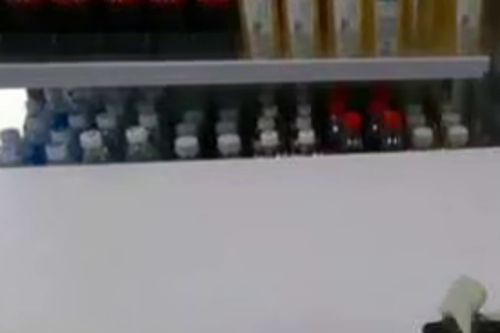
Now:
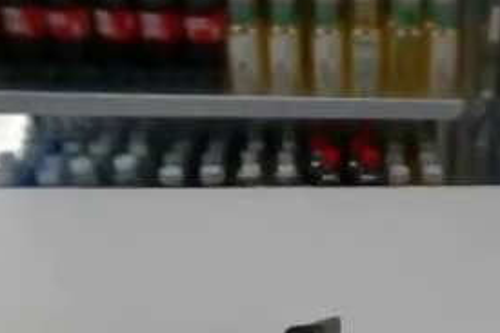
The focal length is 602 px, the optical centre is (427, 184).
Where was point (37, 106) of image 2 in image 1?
[39, 78]
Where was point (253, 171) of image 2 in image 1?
[272, 139]
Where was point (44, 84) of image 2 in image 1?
[46, 54]
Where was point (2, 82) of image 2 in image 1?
[1, 54]
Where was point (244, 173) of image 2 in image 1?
[262, 142]
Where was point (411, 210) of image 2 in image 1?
[475, 175]
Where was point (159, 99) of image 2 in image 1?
[170, 66]
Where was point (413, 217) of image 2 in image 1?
[478, 183]
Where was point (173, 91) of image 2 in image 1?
[185, 57]
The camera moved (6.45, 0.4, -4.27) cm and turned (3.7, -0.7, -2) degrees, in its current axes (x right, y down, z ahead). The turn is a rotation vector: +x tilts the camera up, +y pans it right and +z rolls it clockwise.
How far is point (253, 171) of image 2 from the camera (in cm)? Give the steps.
Same point in image 1: (272, 139)
Lens distortion: small
Corrected for the turn = (272, 139) rotated by (-3.7, 0.7, 2) degrees = (281, 173)
Disparity in x = 281 - 253 = 28 px
Pixels from centre = 281 - 427 = -146 px
Depth = (focal length * move right - pixels from centre * move ahead) / disparity = (602 * 6.45 - (-146) * (-4.27)) / 28 = (3882.9 - 623.42) / 28 = 3259.48 / 28 = 116.4 cm
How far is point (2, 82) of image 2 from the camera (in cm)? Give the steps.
Same point in image 1: (1, 54)
Lens distortion: too large to triangulate
Estimated depth: about 101.5 cm
